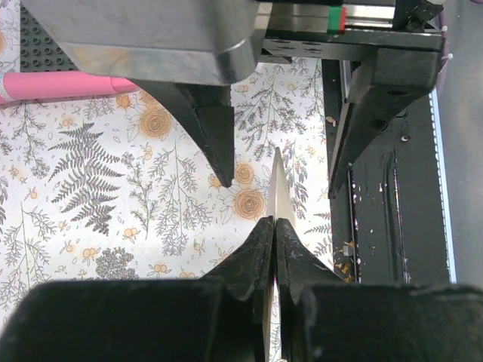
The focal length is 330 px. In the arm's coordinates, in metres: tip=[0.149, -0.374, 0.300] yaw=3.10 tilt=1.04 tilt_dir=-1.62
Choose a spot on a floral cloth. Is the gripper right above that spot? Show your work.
Floral cloth: pixel (95, 201)
Where the gripper would land: (275, 234)
Error right in the image: about -0.242 m
Error up in the image: about 0.041 m
Image right, in the arm's axes = (cos(yaw), sin(yaw)) = (cos(3.10), sin(3.10)) = (-0.999, 0.042)
Image up, in the arm's axes = (-sin(yaw), cos(yaw)) = (-0.042, -0.999)
Move = error right * image right + error up * image up = -0.242 * (-0.999, 0.042) + 0.041 * (-0.042, -0.999) = (0.240, -0.051) m
Goal = tip + move = (0.149, -0.374) + (0.240, -0.051) = (0.389, -0.425) m
Distance to move = sqrt(0.240^2 + (-0.051)^2) = 0.245 m
Lined up (within 0.02 m)? 0.245 >= 0.02, so no
